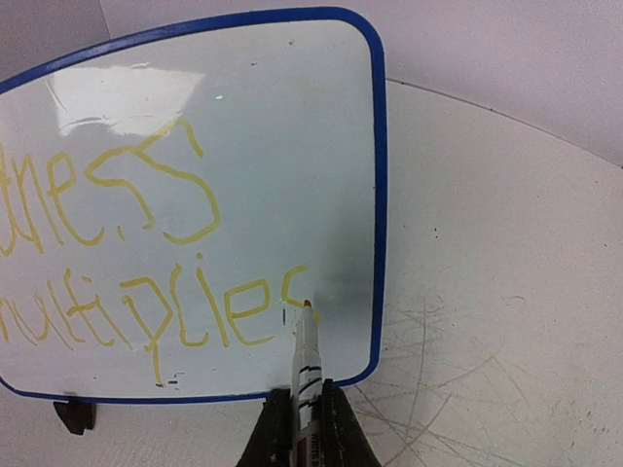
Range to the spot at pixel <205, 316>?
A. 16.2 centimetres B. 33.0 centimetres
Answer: A
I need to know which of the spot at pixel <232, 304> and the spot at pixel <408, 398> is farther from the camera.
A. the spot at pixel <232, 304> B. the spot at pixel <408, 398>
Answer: B
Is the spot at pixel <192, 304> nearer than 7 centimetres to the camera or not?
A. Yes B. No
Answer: B
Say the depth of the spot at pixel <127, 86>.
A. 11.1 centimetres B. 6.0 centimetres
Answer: A
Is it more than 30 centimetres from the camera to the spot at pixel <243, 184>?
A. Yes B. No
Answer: B
